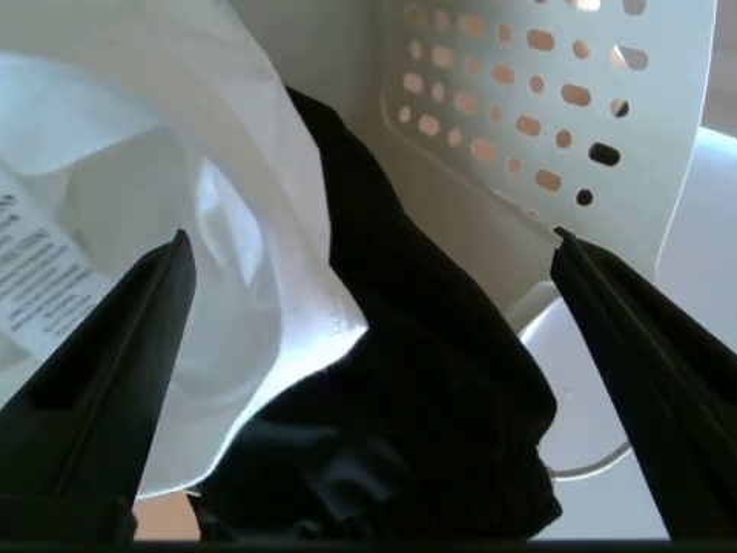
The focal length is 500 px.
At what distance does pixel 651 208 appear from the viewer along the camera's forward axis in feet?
1.167

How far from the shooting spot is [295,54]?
1.434 feet

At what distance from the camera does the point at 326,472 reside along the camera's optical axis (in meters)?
0.218

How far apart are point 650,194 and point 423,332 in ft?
0.699

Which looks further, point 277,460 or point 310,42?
point 310,42

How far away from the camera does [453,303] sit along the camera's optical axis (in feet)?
0.873

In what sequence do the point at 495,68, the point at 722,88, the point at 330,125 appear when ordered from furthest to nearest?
the point at 722,88, the point at 495,68, the point at 330,125

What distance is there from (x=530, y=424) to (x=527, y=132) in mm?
256

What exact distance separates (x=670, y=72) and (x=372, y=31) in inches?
10.06

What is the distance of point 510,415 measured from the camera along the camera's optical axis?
0.244 m

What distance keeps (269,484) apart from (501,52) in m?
0.364

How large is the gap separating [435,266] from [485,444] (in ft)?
0.310

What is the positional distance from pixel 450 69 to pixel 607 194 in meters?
0.176

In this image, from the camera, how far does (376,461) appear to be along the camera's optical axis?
0.223 metres

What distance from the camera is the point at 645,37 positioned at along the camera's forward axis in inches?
12.57

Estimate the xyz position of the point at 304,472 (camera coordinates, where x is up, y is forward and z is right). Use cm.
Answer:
(-8.6, 21.8, -2.8)

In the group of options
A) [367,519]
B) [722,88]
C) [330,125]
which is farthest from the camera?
[722,88]

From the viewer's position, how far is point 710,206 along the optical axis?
0.758m

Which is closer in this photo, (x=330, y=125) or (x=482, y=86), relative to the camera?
(x=330, y=125)

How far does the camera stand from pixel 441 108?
1.534 feet

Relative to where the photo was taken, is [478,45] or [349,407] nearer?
[349,407]

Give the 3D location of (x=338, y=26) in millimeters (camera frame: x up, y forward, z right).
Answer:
(224, 447, -28)

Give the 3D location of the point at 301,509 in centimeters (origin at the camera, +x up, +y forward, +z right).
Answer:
(-10.3, 21.8, -3.0)
